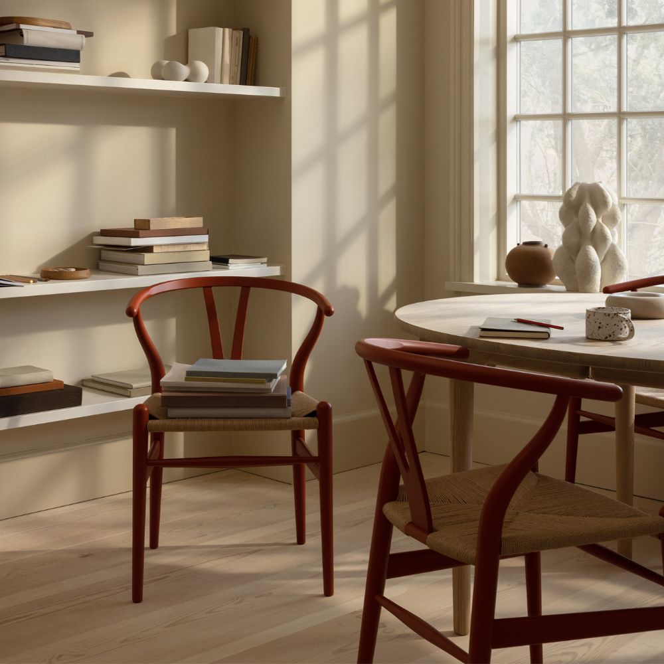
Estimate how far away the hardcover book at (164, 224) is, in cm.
323.8
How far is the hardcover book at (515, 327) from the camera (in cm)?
194.1
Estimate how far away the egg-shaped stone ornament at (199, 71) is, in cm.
329.3
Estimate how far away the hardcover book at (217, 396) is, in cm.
247.7
